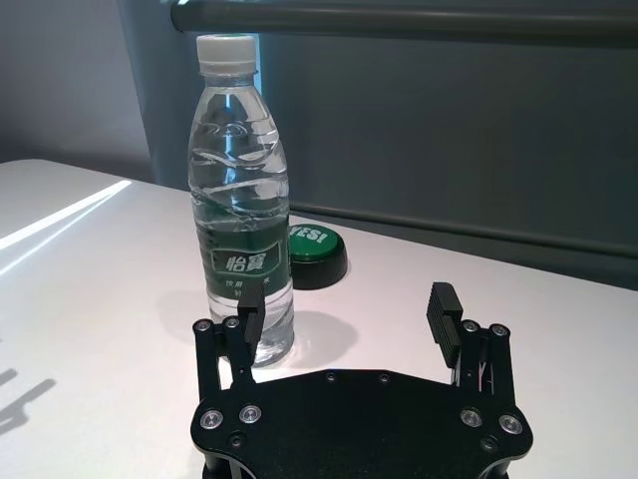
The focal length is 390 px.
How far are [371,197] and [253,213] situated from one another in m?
0.80

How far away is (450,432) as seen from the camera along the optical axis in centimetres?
9.8

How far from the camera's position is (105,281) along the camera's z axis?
39.4 cm

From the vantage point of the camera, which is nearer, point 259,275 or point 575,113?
point 259,275

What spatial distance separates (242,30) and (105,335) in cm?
55.2

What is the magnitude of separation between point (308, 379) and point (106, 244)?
1.396 ft

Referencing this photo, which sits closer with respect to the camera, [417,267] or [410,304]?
[410,304]

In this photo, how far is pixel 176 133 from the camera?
2.382 feet

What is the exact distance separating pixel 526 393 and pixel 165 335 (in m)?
0.29

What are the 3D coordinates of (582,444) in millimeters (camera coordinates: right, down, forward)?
(171, 131, 254)

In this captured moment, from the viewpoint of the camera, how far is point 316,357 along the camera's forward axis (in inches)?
12.37

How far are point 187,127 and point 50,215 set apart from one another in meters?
0.32

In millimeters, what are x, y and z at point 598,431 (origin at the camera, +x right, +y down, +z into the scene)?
(187, 127, 263)

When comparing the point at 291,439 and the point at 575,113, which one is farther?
the point at 575,113

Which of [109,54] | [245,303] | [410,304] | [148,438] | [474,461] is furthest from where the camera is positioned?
[109,54]

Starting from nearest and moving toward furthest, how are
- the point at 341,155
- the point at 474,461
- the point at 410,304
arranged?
the point at 474,461, the point at 410,304, the point at 341,155

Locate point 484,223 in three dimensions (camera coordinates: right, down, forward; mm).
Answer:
(382, -49, 915)

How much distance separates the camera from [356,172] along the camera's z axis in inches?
39.00

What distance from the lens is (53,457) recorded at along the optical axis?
0.24 metres

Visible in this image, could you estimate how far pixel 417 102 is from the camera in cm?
86.2

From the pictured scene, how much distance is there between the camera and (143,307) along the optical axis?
0.36 metres

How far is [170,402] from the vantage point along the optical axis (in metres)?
0.28

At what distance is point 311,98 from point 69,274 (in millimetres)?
691
